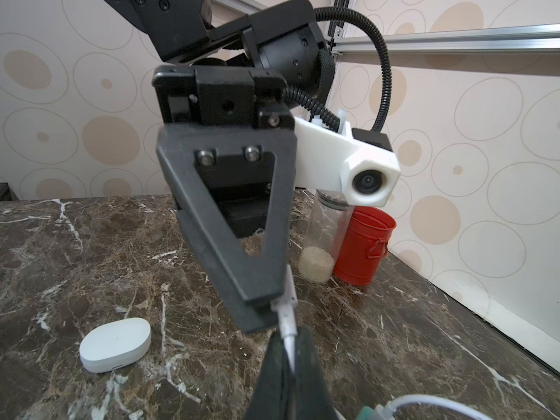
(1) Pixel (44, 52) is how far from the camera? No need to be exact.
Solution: 44 centimeters or so.
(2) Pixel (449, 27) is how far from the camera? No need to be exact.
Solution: 46 centimeters or so.
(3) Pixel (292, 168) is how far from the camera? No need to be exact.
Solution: 11 centimeters or so.
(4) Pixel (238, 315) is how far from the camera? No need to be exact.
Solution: 10 centimeters or so.
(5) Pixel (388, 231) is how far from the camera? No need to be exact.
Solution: 38 centimeters or so.
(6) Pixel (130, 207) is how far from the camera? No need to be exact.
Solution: 50 centimeters or so.
